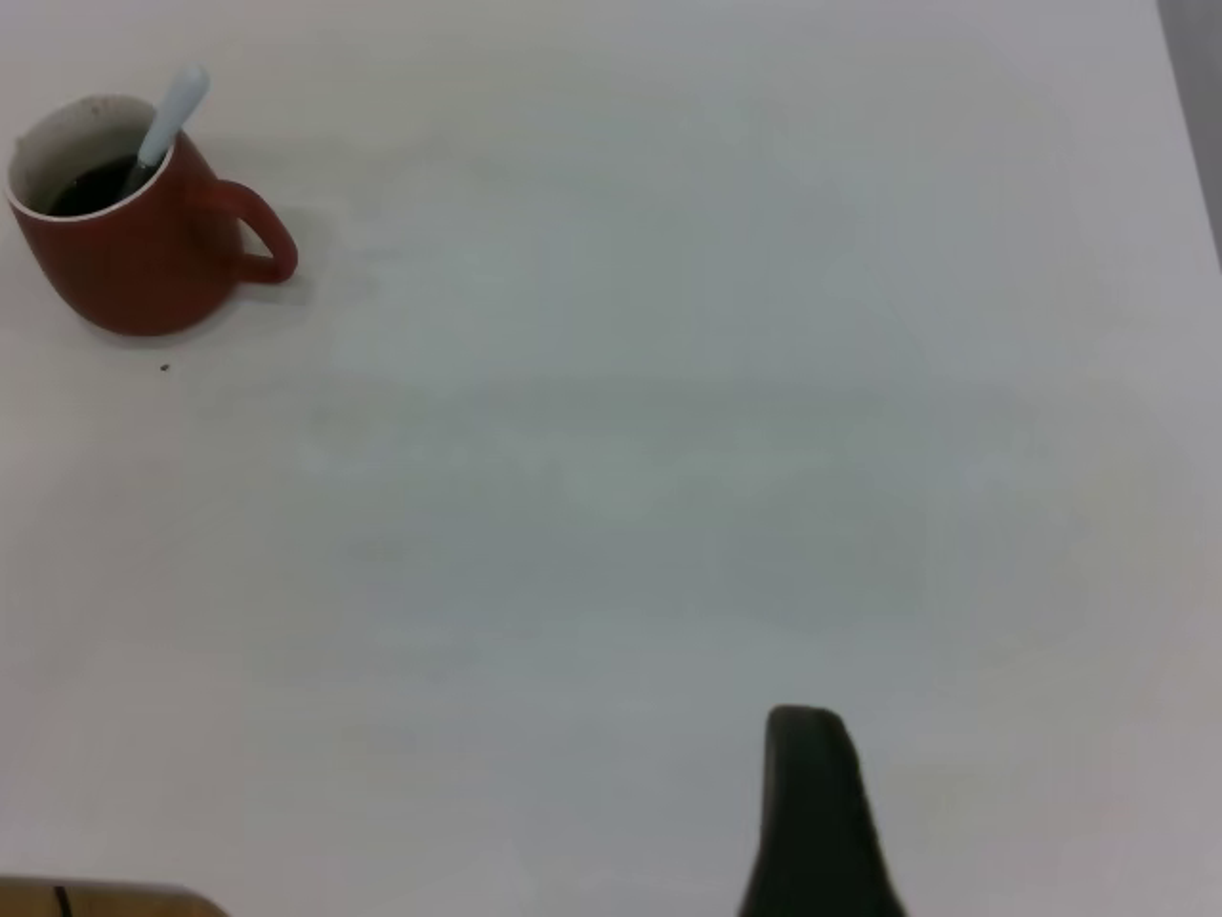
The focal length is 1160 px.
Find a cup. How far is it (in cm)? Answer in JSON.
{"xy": [134, 239], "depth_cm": 52.2}
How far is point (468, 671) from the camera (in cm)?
48.8
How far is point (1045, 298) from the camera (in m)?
0.573
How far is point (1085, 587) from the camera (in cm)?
50.0
